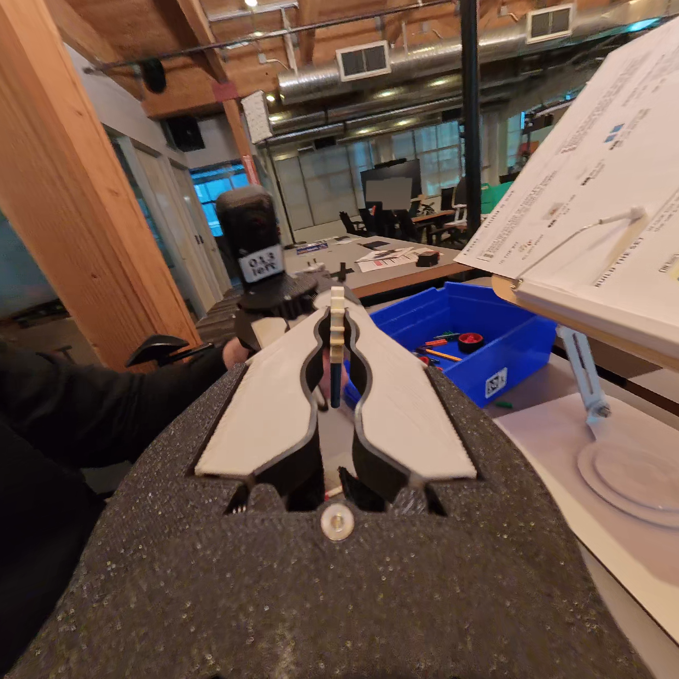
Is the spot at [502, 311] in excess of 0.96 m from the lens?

Nope

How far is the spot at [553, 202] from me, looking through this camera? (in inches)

11.8 in

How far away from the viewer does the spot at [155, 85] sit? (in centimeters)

396.2 cm

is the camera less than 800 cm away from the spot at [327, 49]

Yep

